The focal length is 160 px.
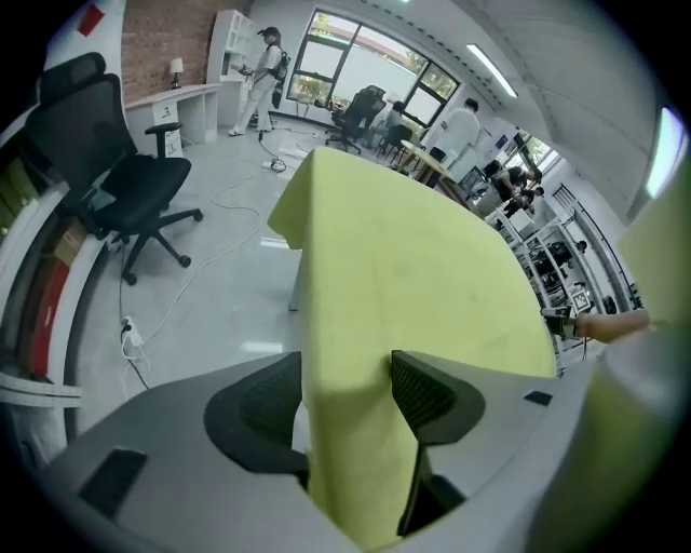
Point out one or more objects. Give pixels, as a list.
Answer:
- draped cloth (400, 271)

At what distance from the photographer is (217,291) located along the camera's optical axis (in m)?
0.86

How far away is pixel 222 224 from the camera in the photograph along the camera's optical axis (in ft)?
3.53

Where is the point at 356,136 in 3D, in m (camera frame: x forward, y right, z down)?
(2.410, 0.168, -2.474)

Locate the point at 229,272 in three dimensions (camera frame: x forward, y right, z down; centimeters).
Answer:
(93.6, -76.5, -1.9)

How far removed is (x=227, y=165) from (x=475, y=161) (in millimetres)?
6453

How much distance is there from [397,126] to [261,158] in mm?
2578

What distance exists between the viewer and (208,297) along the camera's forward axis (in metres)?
0.82

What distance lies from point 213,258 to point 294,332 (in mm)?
744

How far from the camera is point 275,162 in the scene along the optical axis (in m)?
1.66

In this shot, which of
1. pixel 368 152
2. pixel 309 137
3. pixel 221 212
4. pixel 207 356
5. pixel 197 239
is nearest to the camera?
pixel 207 356

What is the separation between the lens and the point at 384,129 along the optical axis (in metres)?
2.78

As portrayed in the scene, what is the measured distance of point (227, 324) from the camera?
31.38 inches

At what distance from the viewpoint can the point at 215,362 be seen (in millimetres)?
679

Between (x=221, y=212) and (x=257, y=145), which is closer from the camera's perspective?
(x=221, y=212)

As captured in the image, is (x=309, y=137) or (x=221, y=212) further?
(x=309, y=137)

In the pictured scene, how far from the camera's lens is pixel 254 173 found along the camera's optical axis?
4.867 feet

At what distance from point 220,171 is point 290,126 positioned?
2.34 metres
